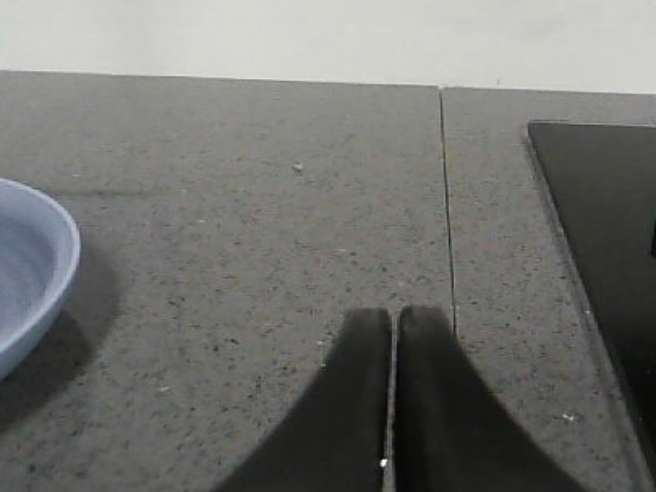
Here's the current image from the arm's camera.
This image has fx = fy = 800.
> camera to the surface at (551, 114) distance pls
Report lengths in cm.
Estimated at 59.7 centimeters.
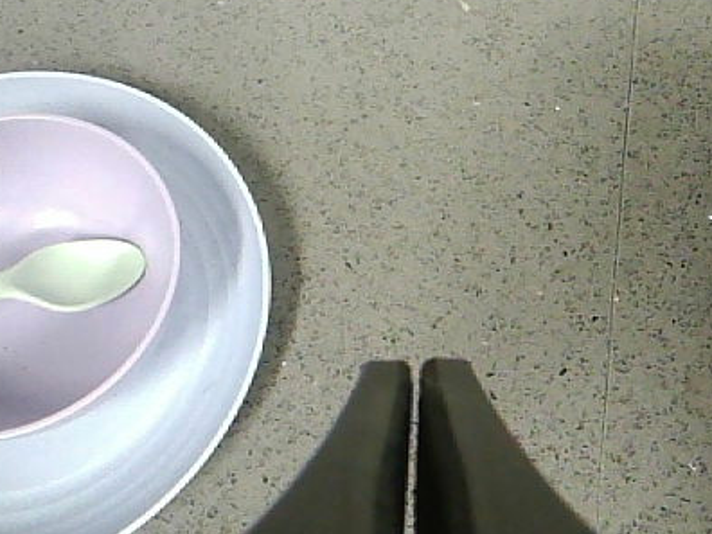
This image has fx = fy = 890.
> camera to the surface at (597, 142) distance pls
Report lengths in cm.
Estimated at 43.1 centimeters.
